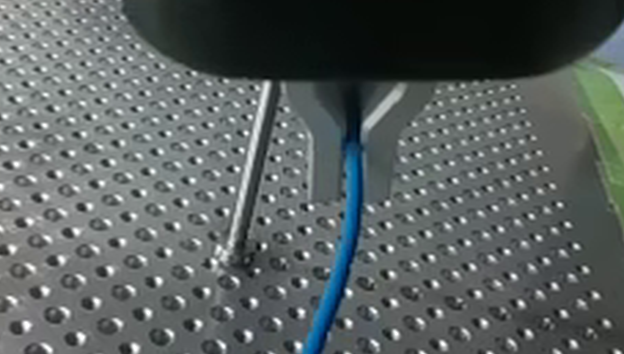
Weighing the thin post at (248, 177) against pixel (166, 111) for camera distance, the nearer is the thin post at (248, 177).
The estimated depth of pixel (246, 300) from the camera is 34.6 centimetres.
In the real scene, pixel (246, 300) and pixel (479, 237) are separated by 14.3 centimetres, point to point.
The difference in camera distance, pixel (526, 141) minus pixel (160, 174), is 13.0 centimetres.
